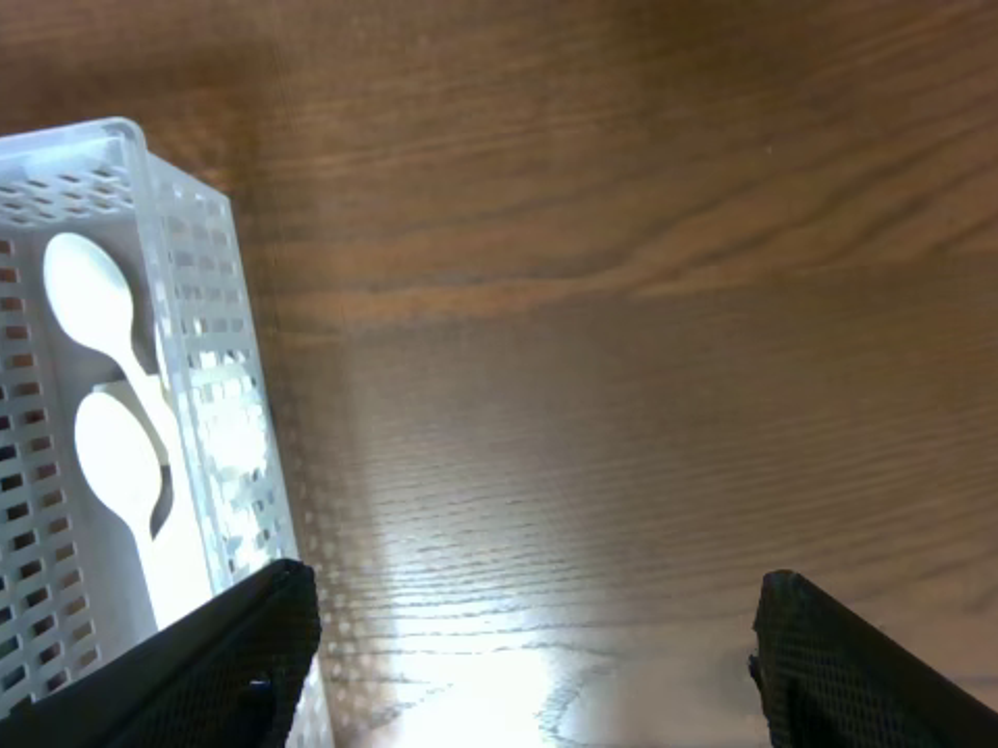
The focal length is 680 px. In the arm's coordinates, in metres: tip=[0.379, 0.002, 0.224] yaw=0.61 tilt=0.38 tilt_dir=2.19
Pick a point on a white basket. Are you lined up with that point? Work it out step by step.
White basket: at (23, 591)
Spot straight below the gripper: (536, 418)
Offset right in the picture ≈ -0.228 m
Offset up in the picture ≈ -0.073 m
Picture right, in the arm's axes = (cos(yaw), sin(yaw)) = (cos(0.61), sin(0.61)) = (0.820, 0.573)
Picture up, in the arm's axes = (-sin(yaw), cos(yaw)) = (-0.573, 0.820)
Move = offset right · picture right + offset up · picture up = -0.228 · (0.820, 0.573) + (-0.073) · (-0.573, 0.820) = (-0.145, -0.191) m
Target = tip + move = (0.379, 0.002) + (-0.145, -0.191) = (0.234, -0.189) m
Length of the move = √((-0.145)² + (-0.191)²) = 0.240 m
Lined up (within 0.02 m)? 0.240 ≥ 0.02, so no
